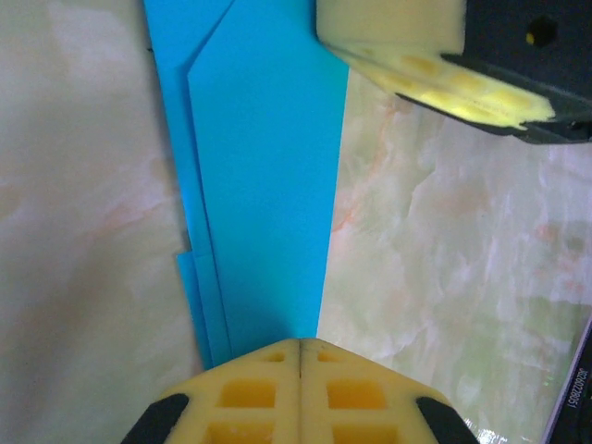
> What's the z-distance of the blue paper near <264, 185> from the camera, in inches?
I'd say 3.4 inches.
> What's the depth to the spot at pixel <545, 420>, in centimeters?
It's about 25.5 centimeters away.
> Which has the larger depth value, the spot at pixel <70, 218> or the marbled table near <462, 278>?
The marbled table near <462, 278>, I'd say.
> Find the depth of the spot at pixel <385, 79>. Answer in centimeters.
About 10.6 centimeters from the camera.
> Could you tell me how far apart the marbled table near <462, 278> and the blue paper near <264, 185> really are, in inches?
Roughly 4.7 inches in a straight line.
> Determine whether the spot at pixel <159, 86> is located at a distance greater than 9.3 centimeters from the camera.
no
